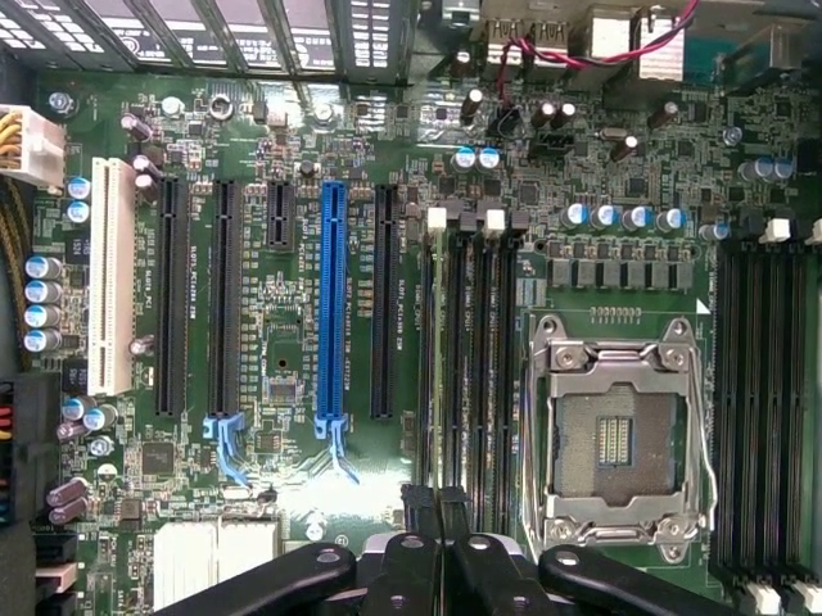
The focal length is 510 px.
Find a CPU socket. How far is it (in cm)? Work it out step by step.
Position in the image: (617, 438)
Endpoints: (615, 544), (622, 340)
Span in pixels = √((622 − 615)² + (544 − 340)²) = 204 px
Real span ≈ 8.4 cm
Depth = focal length × real span / span in pixels = 510 × 8.4 / 204 = 21.0 cm
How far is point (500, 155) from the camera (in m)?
0.21
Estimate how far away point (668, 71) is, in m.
0.18
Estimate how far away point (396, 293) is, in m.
0.20
